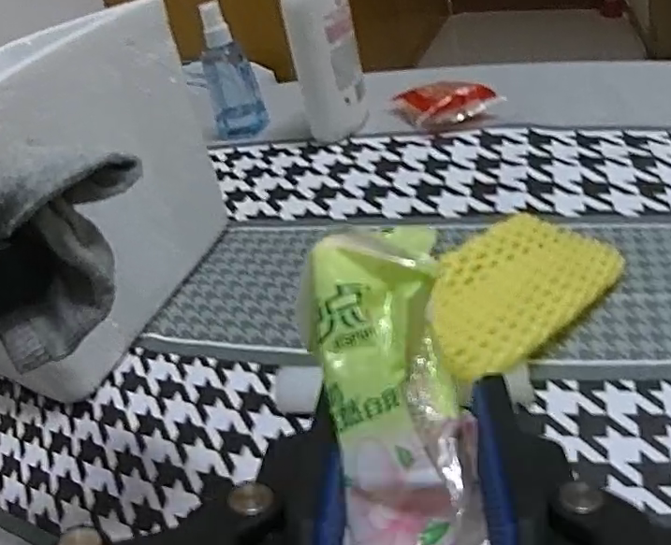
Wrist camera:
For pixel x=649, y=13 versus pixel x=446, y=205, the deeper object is pixel x=649, y=13.
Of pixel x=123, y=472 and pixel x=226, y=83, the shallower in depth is pixel x=123, y=472.
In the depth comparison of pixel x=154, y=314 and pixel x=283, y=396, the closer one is pixel x=283, y=396.
